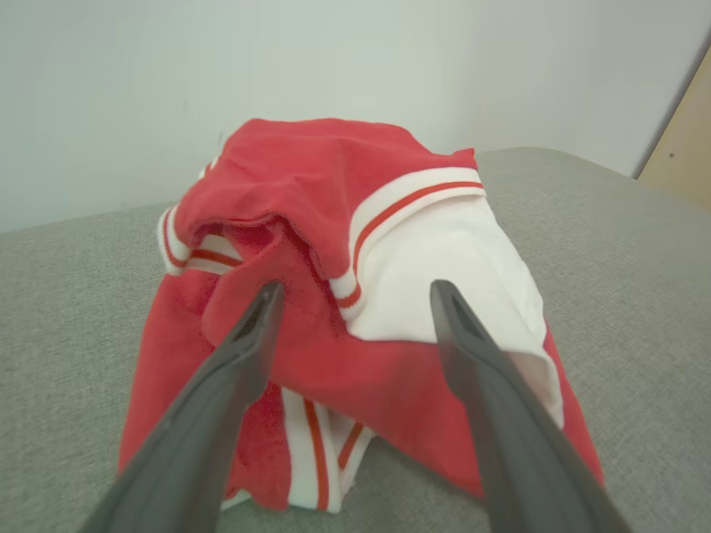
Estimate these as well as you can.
Seen from the camera, of the spot at [12, 201] and the garment @ [323, 178] the further one is the spot at [12, 201].
The camera sees the spot at [610, 329] at a depth of 21.4 centimeters.
The spot at [366, 394] is at a depth of 11.3 centimeters.
From the lens, the spot at [328, 480] is about 11.1 centimeters away.
